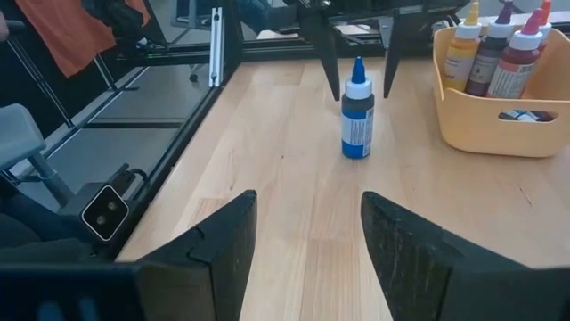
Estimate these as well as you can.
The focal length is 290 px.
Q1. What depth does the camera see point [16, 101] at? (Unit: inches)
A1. about 70.0 inches

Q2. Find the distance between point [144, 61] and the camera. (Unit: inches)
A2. about 25.3 inches

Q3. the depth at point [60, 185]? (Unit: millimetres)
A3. about 672 millimetres

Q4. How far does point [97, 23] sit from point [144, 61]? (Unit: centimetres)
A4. about 219.6 centimetres

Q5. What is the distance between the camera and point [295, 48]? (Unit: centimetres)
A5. about 57.7 centimetres

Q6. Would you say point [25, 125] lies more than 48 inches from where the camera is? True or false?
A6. false

